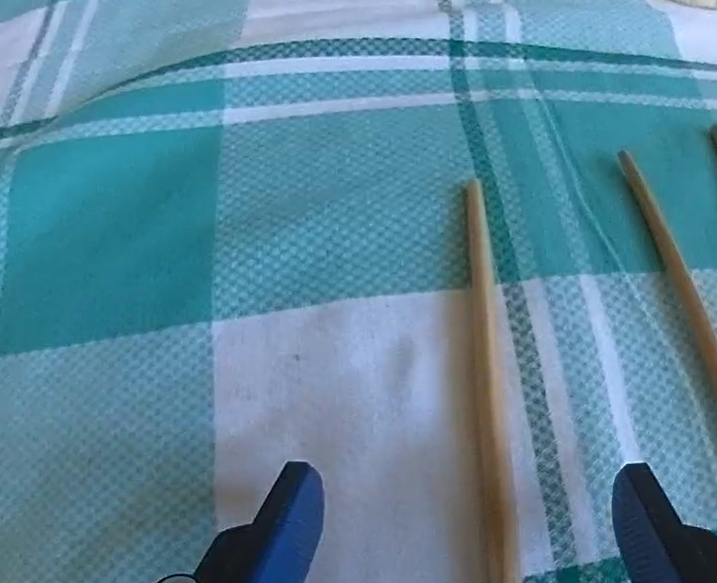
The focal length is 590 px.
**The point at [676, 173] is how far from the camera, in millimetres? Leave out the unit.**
170

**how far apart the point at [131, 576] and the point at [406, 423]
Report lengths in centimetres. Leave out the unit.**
7.7

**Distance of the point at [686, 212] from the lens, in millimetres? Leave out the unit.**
162

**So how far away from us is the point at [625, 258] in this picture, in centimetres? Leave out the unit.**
15.5

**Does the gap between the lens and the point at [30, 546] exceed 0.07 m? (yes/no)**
Yes.

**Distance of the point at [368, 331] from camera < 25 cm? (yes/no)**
Yes.

